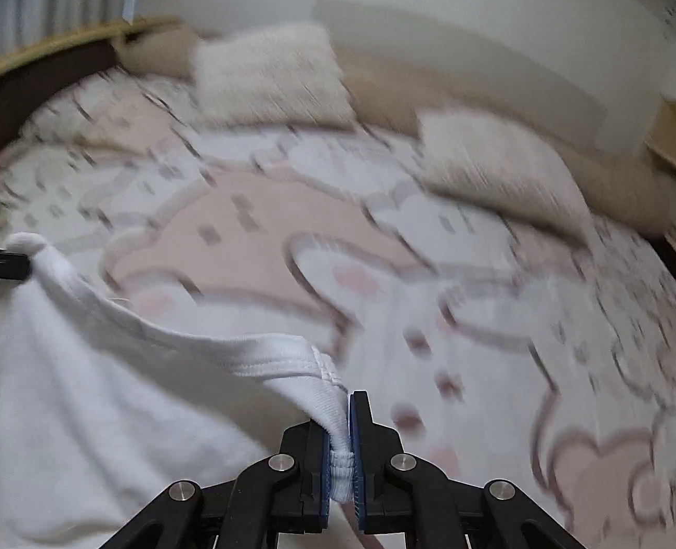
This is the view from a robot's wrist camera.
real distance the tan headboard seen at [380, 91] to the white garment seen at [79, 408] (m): 0.88
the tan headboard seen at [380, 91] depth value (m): 0.75
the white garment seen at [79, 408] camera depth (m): 0.12
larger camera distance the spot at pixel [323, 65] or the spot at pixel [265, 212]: spot at pixel [323, 65]
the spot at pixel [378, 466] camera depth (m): 0.07
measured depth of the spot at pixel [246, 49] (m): 0.63
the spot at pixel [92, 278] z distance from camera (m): 0.28
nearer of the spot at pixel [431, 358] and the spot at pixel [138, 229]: spot at pixel [431, 358]
